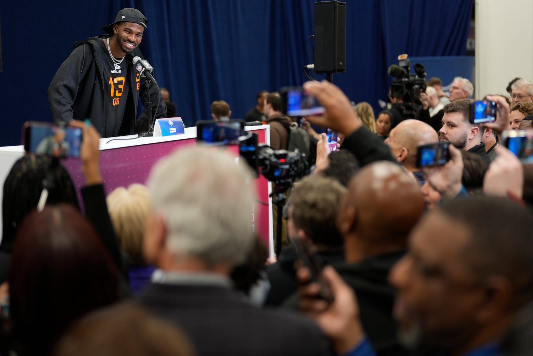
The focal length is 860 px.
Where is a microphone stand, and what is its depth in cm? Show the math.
Position in the image: (149, 110)
Opposite edges: (147, 77), (149, 136)
Size in the image = √((149 - 147)² + (136 - 77)²) = 59 px
Real size ≈ 27.7 cm
Depth = focal length · real size / size in the image = 860 · 27.7 / 59 = 403.8 cm
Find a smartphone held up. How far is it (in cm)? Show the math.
Position in the image: (52, 139)
Opposite edges: (22, 135), (81, 144)
Size in the image = √((81 - 22)² + (144 - 135)²) = 60 px
Real size ≈ 17.2 cm
Depth = focal length · real size / size in the image = 860 · 17.2 / 60 = 246.5 cm
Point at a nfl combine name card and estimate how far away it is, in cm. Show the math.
Position in the image: (168, 126)
Opposite edges: (153, 128), (183, 125)
Size in the image = √((183 - 153)² + (128 - 125)²) = 30 px
Real size ≈ 13.8 cm
Depth = focal length · real size / size in the image = 860 · 13.8 / 30 = 395.6 cm
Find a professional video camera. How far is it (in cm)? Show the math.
Position in the image: (257, 158)
Opposite edges: (198, 121), (289, 187)
Size in the image = √((289 - 198)² + (187 - 121)²) = 112 px
Real size ≈ 39.4 cm
Depth = focal length · real size / size in the image = 860 · 39.4 / 112 = 302.5 cm
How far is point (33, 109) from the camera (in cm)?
586.2
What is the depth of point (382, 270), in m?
2.28
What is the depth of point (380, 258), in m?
2.30
